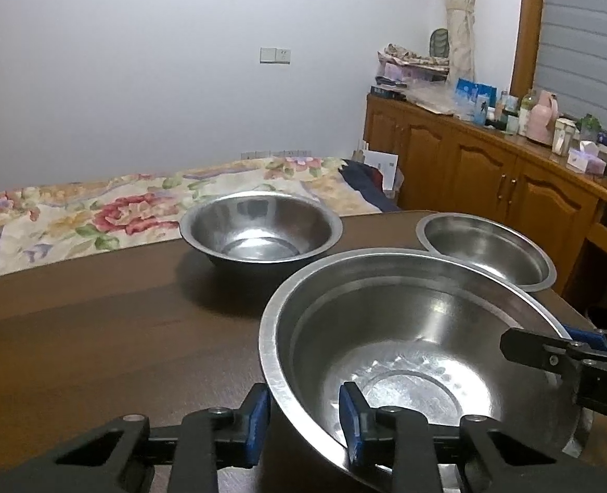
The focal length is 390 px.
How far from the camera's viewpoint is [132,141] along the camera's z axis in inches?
68.43

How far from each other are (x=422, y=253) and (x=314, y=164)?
1.180 m

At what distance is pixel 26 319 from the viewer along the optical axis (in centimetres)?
23.3

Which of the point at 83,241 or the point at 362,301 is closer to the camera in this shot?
the point at 362,301

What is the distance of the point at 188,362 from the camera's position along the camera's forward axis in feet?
0.707

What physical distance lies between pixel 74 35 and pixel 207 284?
70.78 inches

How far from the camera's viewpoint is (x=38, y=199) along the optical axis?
1017 millimetres

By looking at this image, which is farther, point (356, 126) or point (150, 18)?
point (356, 126)

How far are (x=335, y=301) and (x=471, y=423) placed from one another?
0.445 feet

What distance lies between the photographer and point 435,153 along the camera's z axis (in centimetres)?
163.0

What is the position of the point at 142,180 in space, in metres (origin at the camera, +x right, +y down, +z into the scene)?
(-0.530, -0.231, 1.196)

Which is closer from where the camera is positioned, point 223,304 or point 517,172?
point 223,304

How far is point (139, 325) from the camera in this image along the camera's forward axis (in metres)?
0.240

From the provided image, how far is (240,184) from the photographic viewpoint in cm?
120.1

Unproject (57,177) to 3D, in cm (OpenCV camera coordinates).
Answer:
(-122.5, -39.3, 164.6)

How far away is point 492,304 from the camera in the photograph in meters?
0.218

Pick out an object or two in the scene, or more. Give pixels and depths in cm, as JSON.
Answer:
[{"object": "table", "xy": [69, 337], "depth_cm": 22.3}]

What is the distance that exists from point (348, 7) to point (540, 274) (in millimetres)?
2010
